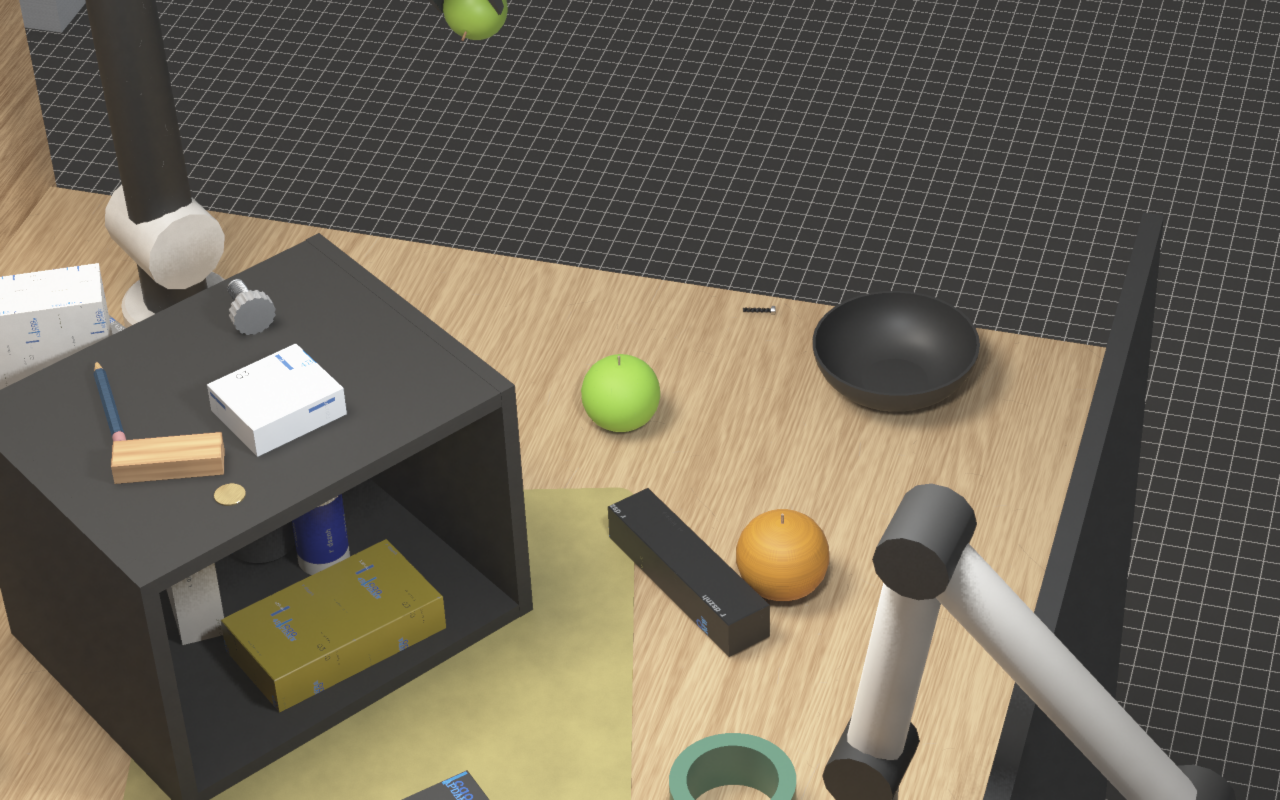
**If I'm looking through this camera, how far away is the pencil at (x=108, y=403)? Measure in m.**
2.4

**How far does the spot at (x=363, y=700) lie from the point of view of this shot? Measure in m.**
2.5

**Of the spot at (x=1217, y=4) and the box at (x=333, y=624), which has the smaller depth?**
box at (x=333, y=624)

